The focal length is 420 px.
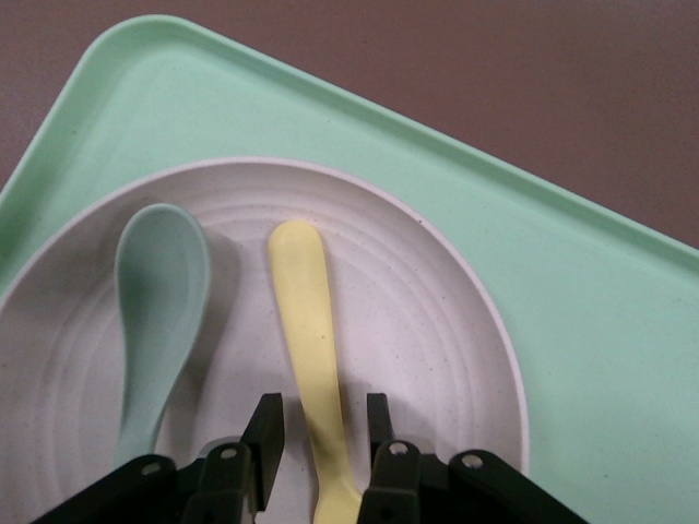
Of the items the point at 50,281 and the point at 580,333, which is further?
the point at 580,333

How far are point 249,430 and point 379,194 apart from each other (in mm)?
91

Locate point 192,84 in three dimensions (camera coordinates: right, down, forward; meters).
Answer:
(-0.073, -0.082, 0.192)

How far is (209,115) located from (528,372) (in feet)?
0.585

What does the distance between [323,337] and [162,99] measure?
0.131m

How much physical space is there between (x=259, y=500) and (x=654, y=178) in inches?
8.13

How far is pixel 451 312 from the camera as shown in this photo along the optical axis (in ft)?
0.540

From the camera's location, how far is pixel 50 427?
0.158 m

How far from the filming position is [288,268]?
16.4cm

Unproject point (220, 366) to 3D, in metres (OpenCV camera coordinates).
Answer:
(-0.052, 0.041, 0.167)

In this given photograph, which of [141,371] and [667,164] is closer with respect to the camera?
[141,371]

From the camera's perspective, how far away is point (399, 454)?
115 millimetres

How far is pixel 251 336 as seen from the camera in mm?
169

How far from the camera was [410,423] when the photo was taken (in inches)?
6.66

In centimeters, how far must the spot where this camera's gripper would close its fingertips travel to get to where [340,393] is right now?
1.1

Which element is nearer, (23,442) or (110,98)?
(23,442)

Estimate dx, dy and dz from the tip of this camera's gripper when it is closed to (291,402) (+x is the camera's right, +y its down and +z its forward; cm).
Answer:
(-1.3, -0.5, 0.2)

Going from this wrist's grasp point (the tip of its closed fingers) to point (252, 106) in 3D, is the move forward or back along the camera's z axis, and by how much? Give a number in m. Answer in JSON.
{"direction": "forward", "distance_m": 0.027}

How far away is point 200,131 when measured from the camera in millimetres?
189

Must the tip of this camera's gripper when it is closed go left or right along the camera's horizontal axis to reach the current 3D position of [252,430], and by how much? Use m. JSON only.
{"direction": "left", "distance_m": 0.021}

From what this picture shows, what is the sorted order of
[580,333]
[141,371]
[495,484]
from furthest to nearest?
[580,333]
[141,371]
[495,484]

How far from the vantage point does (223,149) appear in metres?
0.188

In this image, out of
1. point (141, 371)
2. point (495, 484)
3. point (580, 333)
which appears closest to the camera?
point (495, 484)

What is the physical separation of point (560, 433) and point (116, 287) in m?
0.183

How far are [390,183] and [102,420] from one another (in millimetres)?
150

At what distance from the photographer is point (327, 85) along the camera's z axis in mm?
182

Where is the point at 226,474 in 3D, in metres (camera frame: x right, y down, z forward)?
(-0.032, 0.054, 0.108)
